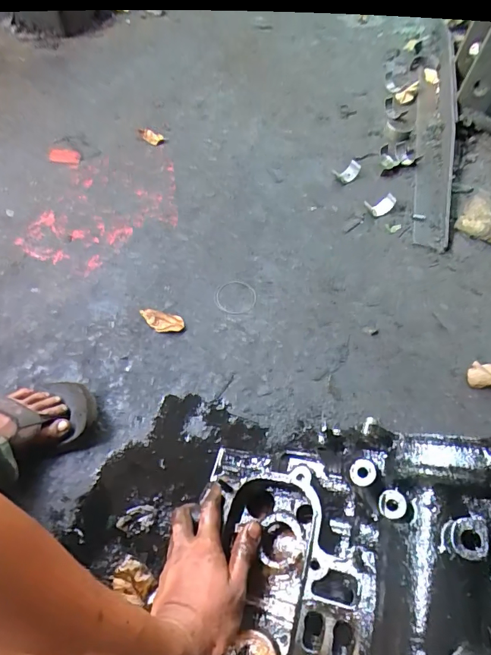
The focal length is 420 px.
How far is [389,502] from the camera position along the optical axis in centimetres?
30.4

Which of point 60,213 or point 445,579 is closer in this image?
point 445,579

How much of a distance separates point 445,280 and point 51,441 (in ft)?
2.634

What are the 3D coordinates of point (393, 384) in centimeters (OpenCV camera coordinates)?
(27.1, 10.5, 77.2)

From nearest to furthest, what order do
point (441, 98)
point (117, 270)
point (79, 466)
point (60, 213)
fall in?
1. point (79, 466)
2. point (117, 270)
3. point (60, 213)
4. point (441, 98)

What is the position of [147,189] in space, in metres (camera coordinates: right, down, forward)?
(-0.239, -0.338, 1.032)

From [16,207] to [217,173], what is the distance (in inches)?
18.64

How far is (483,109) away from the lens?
106.5cm

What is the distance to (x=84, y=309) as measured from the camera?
2.674 ft

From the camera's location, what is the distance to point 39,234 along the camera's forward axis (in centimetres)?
91.7

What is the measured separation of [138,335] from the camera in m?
0.791

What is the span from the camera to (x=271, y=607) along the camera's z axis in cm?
37.9

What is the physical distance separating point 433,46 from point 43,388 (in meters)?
1.334

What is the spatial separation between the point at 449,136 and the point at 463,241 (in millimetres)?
324

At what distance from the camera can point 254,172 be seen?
3.314 feet

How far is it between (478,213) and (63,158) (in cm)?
98.7

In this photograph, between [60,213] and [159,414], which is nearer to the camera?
[159,414]

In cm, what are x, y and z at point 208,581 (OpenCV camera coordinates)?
(-3.1, 21.6, 35.9)

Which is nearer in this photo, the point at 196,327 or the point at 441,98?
the point at 196,327

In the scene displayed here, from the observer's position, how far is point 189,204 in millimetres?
1008

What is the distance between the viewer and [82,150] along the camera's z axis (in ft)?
3.635

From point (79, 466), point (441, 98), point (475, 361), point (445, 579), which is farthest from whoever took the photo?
point (441, 98)

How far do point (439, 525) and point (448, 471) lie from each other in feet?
0.122
